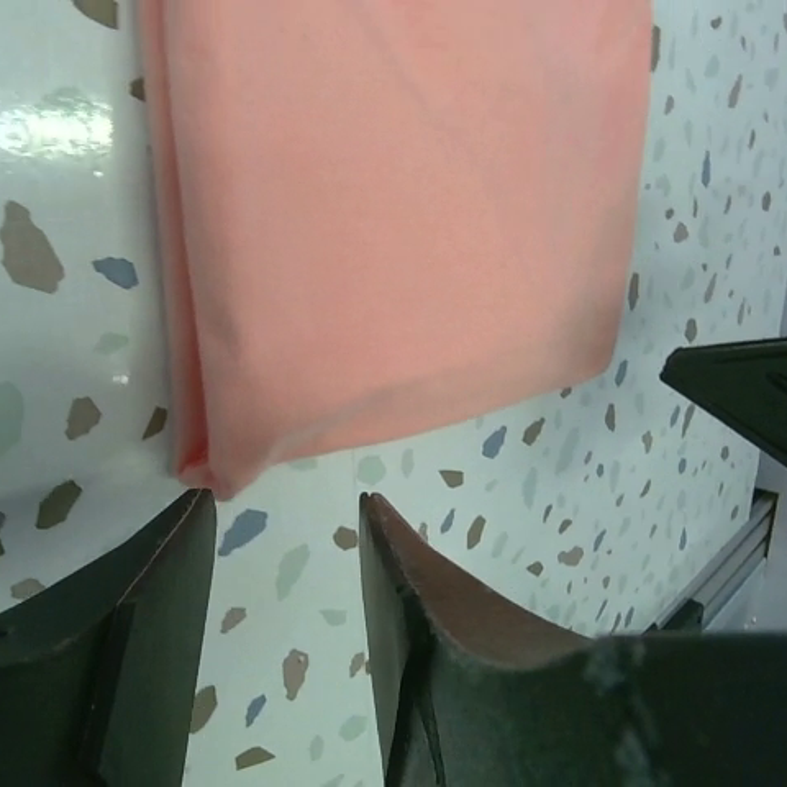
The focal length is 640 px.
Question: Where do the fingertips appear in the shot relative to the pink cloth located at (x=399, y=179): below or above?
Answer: Below

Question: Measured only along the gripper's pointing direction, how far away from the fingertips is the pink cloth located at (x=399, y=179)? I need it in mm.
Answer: 99 mm

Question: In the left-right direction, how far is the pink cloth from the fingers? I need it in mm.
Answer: Right by 33 mm

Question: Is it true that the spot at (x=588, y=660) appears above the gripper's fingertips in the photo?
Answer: No

